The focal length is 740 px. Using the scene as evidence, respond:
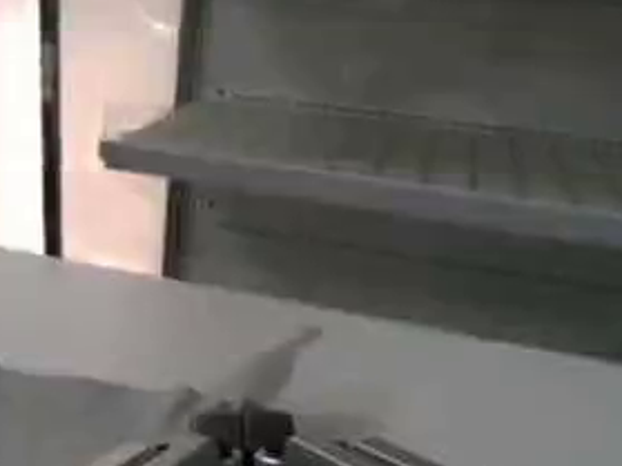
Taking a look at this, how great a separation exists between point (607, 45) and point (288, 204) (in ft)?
1.793

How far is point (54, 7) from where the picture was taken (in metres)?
0.827

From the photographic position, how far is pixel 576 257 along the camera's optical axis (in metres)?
1.227

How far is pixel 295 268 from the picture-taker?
1.337 m

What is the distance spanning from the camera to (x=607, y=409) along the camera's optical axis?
0.331 m

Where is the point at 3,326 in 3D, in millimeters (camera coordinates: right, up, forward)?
(-145, -44, 332)

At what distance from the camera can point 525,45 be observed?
1187 millimetres

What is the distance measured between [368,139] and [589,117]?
364mm

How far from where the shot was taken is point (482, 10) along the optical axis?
1183mm

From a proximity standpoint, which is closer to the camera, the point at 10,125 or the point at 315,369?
the point at 315,369

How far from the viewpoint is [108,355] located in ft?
1.047

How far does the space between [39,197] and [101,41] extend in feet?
1.358

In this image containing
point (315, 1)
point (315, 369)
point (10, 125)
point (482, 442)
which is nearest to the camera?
point (482, 442)

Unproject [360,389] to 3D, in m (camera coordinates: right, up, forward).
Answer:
(0.020, -0.067, 0.317)

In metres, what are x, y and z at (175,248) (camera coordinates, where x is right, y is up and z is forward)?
(-0.255, -0.029, 1.359)

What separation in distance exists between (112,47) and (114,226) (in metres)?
0.398

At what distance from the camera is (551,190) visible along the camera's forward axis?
921mm

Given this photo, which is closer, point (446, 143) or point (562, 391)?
point (562, 391)

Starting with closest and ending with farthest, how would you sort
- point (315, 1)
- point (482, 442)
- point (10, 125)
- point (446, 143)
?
1. point (482, 442)
2. point (446, 143)
3. point (315, 1)
4. point (10, 125)

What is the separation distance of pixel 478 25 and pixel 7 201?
1.166 metres

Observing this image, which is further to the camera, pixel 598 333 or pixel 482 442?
pixel 598 333

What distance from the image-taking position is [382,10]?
1.211 meters

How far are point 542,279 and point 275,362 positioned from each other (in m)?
0.999
